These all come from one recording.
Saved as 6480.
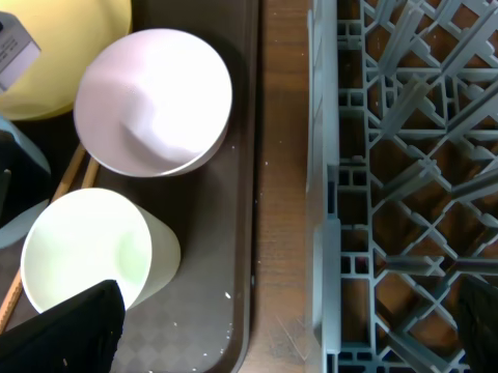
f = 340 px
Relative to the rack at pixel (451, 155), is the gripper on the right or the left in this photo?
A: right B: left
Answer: B
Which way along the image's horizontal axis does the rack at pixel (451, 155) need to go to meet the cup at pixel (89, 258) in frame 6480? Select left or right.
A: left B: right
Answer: A
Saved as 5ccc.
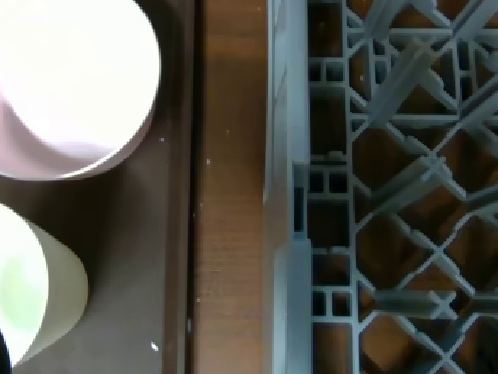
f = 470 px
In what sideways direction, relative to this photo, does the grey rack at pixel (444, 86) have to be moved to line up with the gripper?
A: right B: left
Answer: B
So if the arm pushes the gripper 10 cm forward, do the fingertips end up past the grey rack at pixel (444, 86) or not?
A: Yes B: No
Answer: B
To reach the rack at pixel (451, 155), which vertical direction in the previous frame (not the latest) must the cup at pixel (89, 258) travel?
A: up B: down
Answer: A
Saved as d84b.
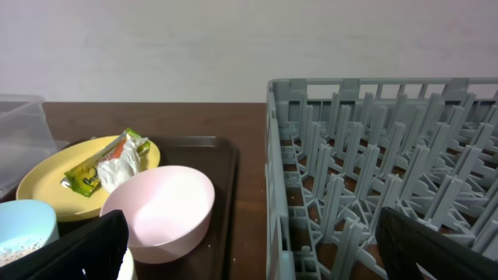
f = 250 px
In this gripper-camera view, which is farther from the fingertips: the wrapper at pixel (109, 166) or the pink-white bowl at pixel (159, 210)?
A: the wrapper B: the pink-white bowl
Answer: A
